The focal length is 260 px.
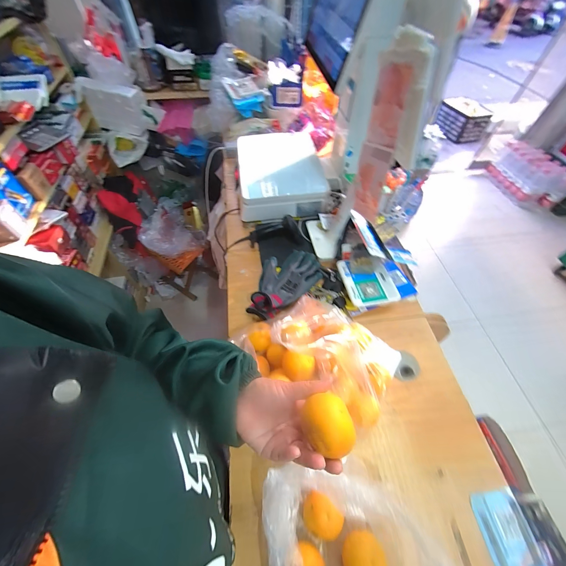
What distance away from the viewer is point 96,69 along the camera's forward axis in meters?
1.183

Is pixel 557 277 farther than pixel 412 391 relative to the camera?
Yes

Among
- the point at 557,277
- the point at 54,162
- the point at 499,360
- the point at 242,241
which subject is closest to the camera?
the point at 242,241

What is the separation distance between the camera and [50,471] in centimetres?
12.0

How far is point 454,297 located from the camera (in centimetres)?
181.0

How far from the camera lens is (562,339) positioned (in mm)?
1487

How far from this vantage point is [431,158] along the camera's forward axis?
1.828 m

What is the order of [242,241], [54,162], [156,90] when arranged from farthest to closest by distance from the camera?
[156,90], [54,162], [242,241]

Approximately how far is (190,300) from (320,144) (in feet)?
3.766

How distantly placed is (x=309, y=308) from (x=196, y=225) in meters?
1.539

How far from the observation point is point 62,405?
0.126 meters

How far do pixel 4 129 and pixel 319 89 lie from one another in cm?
106.7

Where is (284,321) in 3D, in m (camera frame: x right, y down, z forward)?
(0.002, 0.067, 0.458)

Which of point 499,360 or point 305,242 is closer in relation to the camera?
point 305,242

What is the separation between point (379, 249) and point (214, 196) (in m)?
0.989

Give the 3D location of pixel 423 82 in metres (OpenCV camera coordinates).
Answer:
(0.218, -0.312, 0.408)

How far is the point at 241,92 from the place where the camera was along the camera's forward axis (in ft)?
3.685

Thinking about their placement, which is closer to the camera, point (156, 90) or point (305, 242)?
point (305, 242)

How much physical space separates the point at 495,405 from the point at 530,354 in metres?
0.354

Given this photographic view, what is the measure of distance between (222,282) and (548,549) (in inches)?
49.24

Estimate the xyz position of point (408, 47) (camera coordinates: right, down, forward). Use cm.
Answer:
(19.8, -37.3, 41.4)

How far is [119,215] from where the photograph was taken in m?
1.334

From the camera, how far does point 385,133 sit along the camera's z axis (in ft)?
1.588
